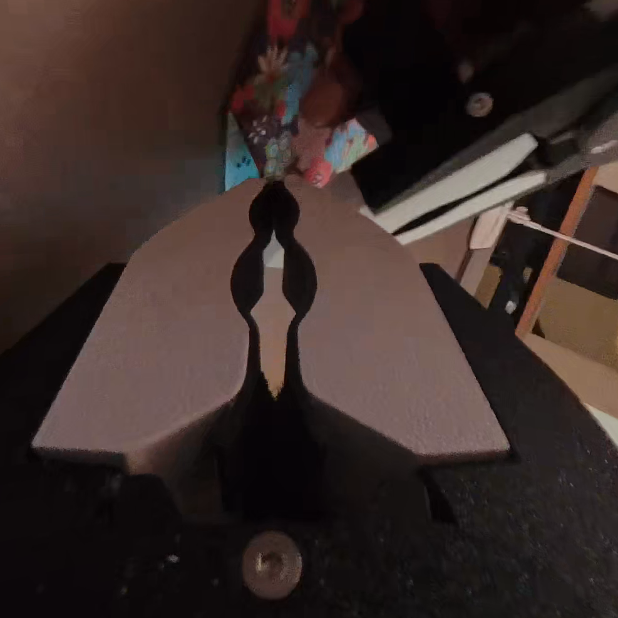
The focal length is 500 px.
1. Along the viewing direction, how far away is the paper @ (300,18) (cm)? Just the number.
13.0
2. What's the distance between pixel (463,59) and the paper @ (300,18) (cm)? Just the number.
4.7
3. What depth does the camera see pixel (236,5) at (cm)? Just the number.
11.1
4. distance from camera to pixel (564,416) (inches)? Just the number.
3.0
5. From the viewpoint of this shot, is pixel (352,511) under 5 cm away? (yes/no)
No
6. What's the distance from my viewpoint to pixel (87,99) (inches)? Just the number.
3.6
